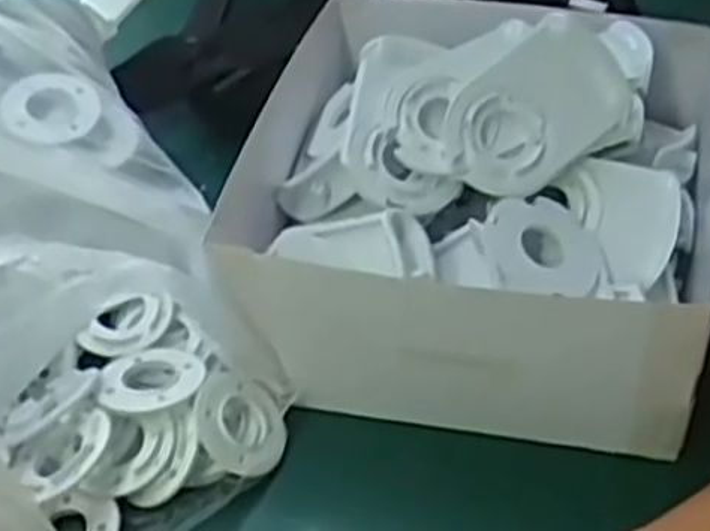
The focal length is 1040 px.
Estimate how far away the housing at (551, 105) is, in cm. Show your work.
Edge pixels: (463, 180), (618, 63)
Real size: about 8.5 cm
Size in the image = sqrt((618 - 463)^2 + (180 - 63)^2) = 194 px
Distance = focal length * real size / size in the image = 1040 * 8.5 / 194 = 45.6 cm
